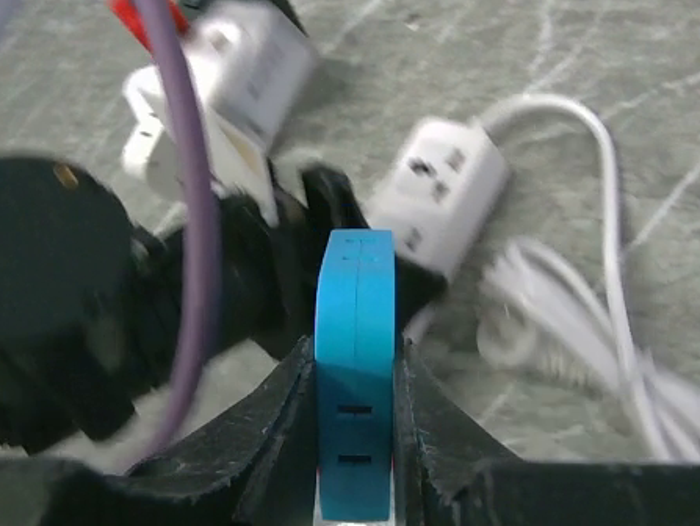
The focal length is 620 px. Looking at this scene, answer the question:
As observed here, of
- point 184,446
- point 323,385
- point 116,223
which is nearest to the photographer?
point 184,446

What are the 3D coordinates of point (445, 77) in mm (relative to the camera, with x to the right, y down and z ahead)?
(61, -118, 394)

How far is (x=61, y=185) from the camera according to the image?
0.170m

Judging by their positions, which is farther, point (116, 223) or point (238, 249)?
point (238, 249)

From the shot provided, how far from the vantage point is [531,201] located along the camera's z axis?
1.111 feet

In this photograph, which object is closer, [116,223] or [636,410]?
[116,223]

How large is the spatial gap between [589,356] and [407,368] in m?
0.196

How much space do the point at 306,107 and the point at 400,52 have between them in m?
0.076

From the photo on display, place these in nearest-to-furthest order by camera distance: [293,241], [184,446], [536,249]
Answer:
[184,446]
[293,241]
[536,249]

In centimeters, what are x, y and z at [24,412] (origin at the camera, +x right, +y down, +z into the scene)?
(-10.2, 4.7, 19.5)

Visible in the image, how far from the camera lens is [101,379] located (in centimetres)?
19.2

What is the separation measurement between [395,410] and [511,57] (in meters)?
0.330

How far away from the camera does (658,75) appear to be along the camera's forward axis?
328 mm

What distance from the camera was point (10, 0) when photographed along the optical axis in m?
0.736

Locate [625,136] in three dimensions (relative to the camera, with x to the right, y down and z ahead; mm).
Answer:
(149, -68, 326)

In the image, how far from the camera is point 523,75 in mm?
368

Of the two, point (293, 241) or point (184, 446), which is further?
point (293, 241)

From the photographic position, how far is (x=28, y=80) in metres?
0.626

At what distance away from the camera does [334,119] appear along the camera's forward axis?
0.425 metres

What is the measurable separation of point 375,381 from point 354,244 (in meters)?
0.047

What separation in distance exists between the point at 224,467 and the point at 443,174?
277 millimetres

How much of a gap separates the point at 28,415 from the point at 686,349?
27.1 cm

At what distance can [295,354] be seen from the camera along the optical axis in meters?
0.130
